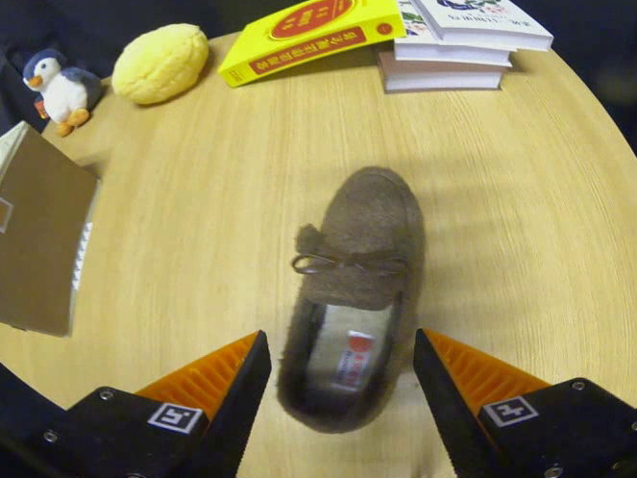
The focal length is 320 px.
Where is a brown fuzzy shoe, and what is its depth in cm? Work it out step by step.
Pixel: (355, 285)
Edge pixels: (298, 293), (416, 307)
Span in pixels = √((416 - 298)² + (307 - 293)²) = 119 px
Actual span ≈ 7.6 cm
Distance = focal length · actual span / span in pixels = 320 · 7.6 / 119 = 20.4 cm
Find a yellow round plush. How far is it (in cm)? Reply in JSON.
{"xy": [160, 64], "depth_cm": 35.7}
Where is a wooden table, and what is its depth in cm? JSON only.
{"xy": [532, 217], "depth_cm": 26.5}
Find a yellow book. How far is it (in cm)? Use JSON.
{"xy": [311, 32], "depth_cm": 33.6}
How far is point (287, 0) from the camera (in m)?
0.488
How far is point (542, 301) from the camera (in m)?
0.229
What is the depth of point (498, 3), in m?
0.317
